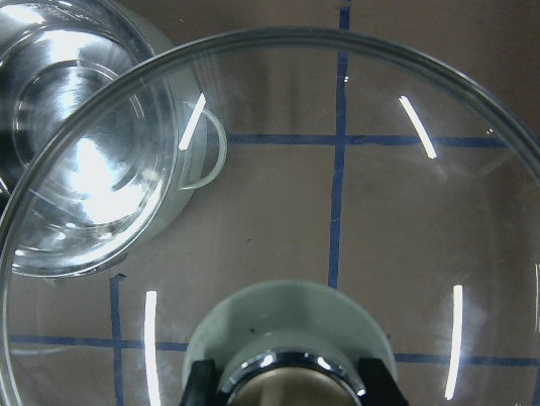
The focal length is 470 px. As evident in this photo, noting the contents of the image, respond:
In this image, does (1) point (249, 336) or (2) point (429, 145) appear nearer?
(1) point (249, 336)

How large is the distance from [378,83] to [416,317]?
253mm

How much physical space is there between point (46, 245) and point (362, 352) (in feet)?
1.10

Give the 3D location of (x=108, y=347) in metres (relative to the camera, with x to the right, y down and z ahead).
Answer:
(-0.189, 0.169, 0.537)

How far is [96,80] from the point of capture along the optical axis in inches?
17.79

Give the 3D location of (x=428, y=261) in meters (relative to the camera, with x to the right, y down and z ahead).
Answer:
(0.168, 0.062, 0.505)

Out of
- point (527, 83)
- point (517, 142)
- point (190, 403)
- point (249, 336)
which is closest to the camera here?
point (190, 403)

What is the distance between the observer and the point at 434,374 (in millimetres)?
524

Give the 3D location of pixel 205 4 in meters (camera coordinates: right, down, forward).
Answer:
(-0.065, -0.199, 0.474)

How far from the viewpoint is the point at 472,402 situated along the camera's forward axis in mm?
527

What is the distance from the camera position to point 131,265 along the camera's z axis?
0.52m

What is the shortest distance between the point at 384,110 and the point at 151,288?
316 mm

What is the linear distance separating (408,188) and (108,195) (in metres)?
0.30

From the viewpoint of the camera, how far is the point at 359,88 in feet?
1.58

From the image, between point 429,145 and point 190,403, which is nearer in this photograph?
point 190,403

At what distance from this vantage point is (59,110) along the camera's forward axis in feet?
1.51

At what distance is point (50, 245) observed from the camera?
40.1 centimetres

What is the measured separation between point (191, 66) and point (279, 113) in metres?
0.26

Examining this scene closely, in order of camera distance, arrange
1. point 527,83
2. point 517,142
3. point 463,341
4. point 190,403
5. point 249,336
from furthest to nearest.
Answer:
point 463,341, point 527,83, point 517,142, point 249,336, point 190,403

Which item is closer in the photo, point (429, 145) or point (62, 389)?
point (429, 145)

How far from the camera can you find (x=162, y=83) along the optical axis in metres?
0.24

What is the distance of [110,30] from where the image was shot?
36.3 cm

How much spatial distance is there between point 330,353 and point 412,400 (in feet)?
1.48
